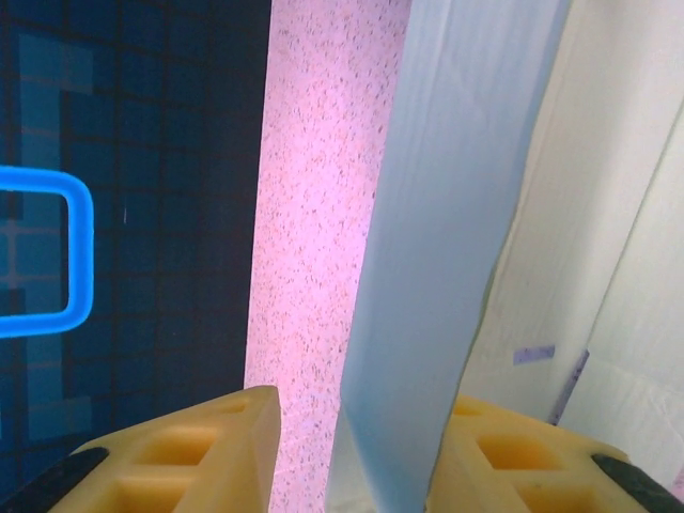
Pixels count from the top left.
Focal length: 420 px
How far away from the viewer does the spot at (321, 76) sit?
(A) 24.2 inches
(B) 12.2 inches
B
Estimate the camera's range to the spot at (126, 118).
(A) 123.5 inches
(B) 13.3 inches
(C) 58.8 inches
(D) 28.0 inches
B
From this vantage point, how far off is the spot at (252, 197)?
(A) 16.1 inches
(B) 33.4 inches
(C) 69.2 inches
A
